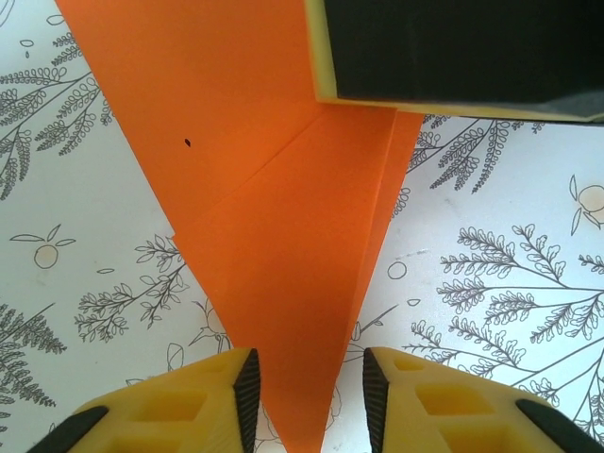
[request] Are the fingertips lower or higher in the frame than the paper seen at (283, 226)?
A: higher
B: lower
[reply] B
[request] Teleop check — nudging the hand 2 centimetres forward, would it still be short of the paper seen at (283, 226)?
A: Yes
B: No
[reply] A
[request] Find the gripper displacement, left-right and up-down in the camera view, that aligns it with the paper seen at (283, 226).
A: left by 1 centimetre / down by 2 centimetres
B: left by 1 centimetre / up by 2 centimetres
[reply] B
